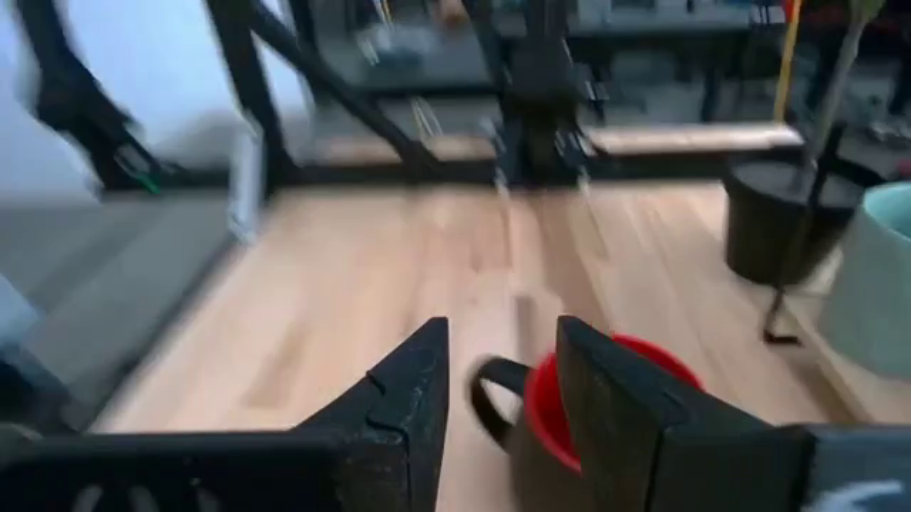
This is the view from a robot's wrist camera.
How much up or down, in gripper terms, separates the jaws' aim from the handle near (x=501, y=370)?
[A] 4 inches up [B] 4 inches down
B
How much more must the gripper move forward for its fingers to be level with the handle near (x=501, y=370)?
[A] 5 inches [B] 3 inches [C] 9 inches
A
